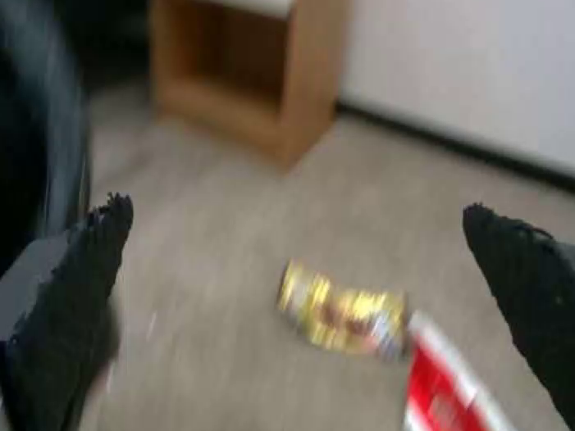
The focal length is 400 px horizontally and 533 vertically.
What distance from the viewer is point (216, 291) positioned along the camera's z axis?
0.639 metres

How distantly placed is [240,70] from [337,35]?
330 mm

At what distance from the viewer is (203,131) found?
1.026 m

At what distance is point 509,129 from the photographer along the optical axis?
41.59 inches

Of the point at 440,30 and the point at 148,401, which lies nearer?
the point at 148,401

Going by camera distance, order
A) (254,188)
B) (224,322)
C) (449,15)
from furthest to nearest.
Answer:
(449,15), (254,188), (224,322)

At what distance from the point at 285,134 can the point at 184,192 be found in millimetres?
249

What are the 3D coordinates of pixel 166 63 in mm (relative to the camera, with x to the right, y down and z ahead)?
(-320, -302, 1034)

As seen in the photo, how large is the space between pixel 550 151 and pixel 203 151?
0.861 m

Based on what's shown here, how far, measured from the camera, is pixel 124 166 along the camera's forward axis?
0.873 m

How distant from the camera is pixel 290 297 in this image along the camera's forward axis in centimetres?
61.5

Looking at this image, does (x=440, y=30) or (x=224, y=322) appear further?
(x=440, y=30)

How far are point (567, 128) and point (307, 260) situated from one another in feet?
2.395

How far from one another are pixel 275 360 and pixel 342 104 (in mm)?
800

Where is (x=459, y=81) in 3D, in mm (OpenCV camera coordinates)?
(450, -264, 1073)

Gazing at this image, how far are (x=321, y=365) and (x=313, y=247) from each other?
225 mm

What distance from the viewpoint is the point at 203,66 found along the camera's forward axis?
1175mm

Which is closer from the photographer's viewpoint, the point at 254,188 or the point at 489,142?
the point at 254,188

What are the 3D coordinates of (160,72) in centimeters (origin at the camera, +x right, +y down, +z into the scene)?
(-33.3, -28.0, 102.0)

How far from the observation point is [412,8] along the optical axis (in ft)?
3.505

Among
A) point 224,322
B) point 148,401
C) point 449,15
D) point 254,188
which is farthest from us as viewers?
point 449,15

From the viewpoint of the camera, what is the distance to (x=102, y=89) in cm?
116.1

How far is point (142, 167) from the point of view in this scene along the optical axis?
0.876 meters
